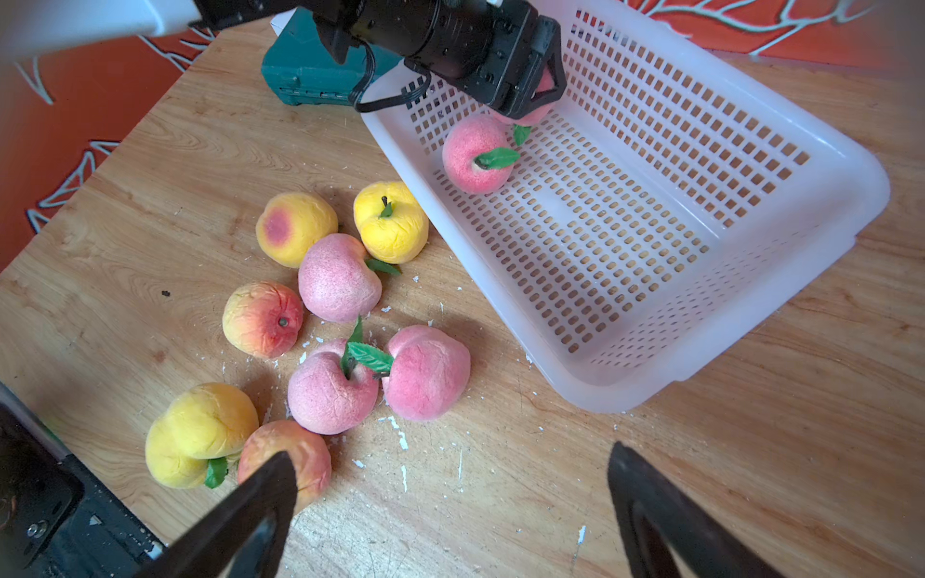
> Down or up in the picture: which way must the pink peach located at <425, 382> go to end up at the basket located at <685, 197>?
Up.
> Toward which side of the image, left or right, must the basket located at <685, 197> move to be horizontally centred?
Left.
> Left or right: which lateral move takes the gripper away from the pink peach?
Right.
